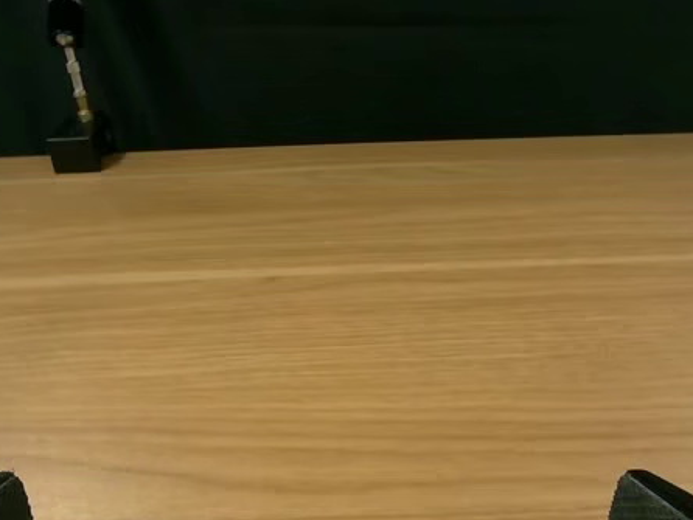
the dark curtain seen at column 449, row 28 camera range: 665 mm
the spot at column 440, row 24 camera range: 663 mm
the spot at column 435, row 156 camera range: 591 mm
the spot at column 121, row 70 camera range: 682 mm
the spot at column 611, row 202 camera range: 507 mm
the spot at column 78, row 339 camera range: 357 mm
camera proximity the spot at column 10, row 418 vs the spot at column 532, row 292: the spot at column 10, row 418
